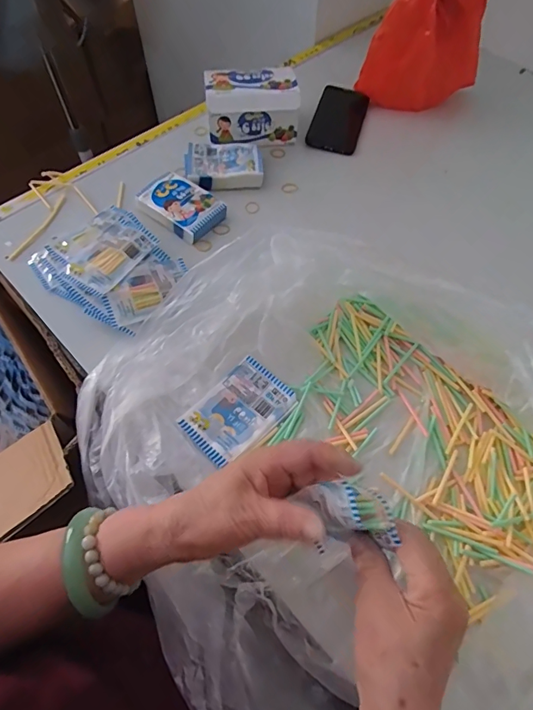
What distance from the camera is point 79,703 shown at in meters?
0.251

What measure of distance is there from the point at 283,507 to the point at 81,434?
0.257 meters

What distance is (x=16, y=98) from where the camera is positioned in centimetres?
106.1

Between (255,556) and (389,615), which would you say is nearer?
(389,615)

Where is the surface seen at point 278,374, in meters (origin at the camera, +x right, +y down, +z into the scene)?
(0.013, 0.022, 0.468)

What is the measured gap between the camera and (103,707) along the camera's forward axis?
0.261m

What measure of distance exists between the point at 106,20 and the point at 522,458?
1.310 metres

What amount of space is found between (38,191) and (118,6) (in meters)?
0.784

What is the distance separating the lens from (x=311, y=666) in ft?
1.093

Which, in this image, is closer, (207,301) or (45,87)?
(207,301)

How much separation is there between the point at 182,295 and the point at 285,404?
16.4 centimetres

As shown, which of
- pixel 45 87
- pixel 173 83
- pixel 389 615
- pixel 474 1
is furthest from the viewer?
pixel 173 83

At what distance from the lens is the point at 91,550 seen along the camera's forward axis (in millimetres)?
301

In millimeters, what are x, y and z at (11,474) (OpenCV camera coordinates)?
(-270, 126, 458)

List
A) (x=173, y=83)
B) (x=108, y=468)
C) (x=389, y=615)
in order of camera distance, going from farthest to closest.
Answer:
(x=173, y=83) > (x=108, y=468) > (x=389, y=615)

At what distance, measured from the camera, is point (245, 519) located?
0.955 ft

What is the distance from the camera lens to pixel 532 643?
0.325 metres

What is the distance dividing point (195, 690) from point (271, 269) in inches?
14.37

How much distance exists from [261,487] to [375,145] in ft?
1.871

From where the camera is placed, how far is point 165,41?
1224mm

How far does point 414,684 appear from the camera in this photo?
9.58 inches

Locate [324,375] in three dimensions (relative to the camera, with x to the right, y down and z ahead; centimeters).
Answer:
(6.3, 2.3, 46.9)
